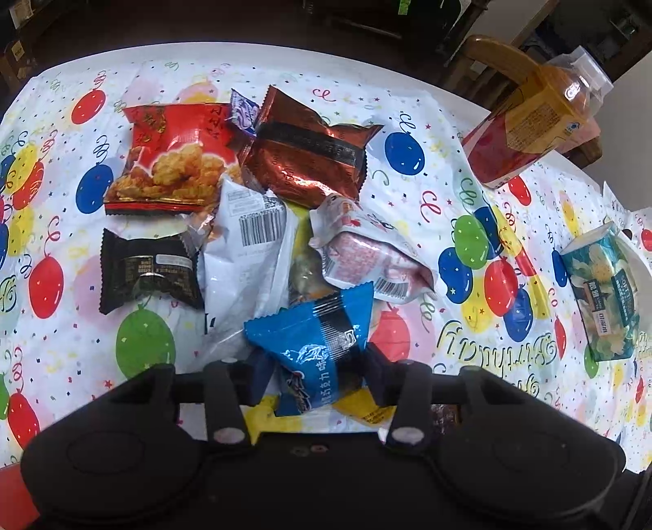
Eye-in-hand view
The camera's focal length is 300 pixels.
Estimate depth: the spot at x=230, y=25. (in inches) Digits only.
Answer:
47.0
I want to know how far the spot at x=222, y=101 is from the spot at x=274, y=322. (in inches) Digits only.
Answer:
8.5
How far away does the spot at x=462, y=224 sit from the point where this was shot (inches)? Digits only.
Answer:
10.2
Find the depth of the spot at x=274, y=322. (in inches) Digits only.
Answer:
5.7
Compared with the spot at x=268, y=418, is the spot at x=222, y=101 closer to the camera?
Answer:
Nope
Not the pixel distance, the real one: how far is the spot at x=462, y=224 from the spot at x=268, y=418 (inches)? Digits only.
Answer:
9.1
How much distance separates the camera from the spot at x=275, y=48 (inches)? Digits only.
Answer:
10.6
